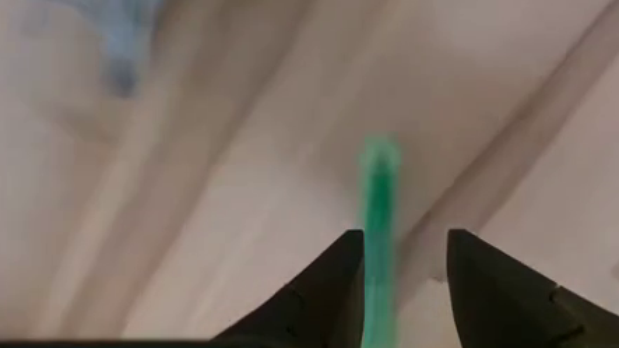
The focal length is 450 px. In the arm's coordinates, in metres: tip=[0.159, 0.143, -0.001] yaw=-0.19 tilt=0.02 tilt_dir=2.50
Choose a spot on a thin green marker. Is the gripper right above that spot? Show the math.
Thin green marker: at (376, 221)
Where the gripper would land: (405, 218)
Gap right in the picture: about -0.008 m
Gap up in the picture: about -0.001 m
Picture right, in the arm's axes = (cos(yaw), sin(yaw)) = (cos(-0.19), sin(-0.19)) = (0.982, -0.189)
Picture up, in the arm's axes = (-sin(yaw), cos(yaw)) = (0.189, 0.982)
Move = gap right * picture right + gap up * picture up = -0.008 * (0.982, -0.189) + (-0.001) * (0.189, 0.982) = (-0.008, 0.001) m
New position = tip + move = (0.159, 0.143) + (-0.008, 0.001) = (0.151, 0.144) m
Length of the move = sqrt((-0.008)^2 + 0.001^2) = 0.008 m
Lined up (within 0.02 m)? 0.008 < 0.02, so yes
